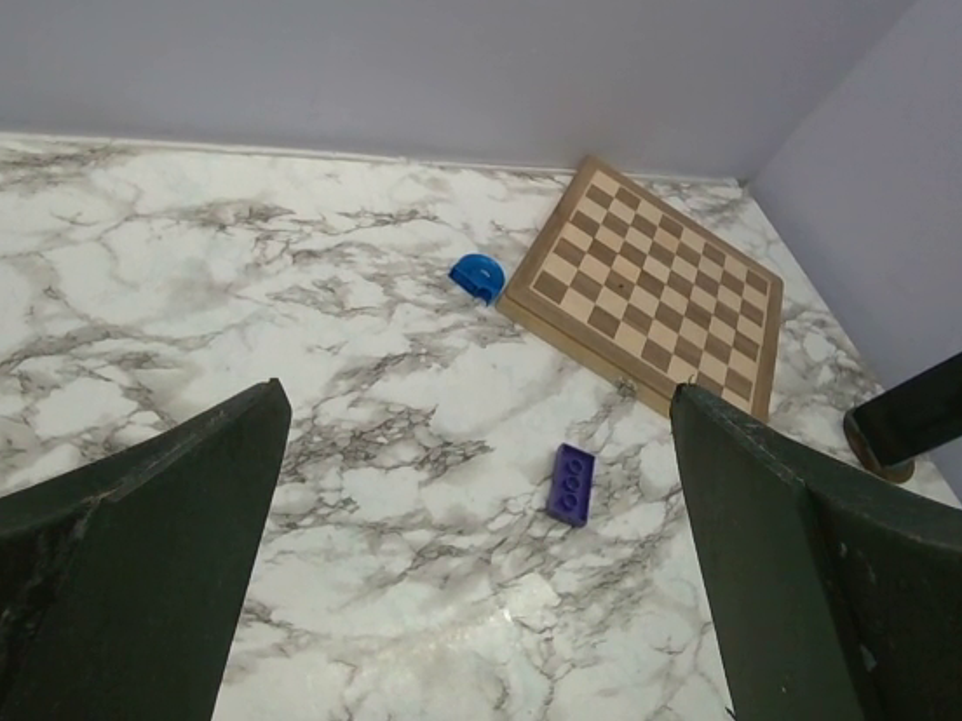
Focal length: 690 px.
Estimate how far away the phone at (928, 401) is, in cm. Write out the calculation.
Real size ≈ 7.0 cm
Edges: (915, 376), (948, 441)
Apparent size = √((948 - 915)² + (441 - 376)²) = 73 px
Depth = focal length × real size / apparent size = 690 × 7.0 / 73 = 66.2 cm
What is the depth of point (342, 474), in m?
0.492
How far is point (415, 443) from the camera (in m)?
0.530
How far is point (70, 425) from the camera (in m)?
0.435
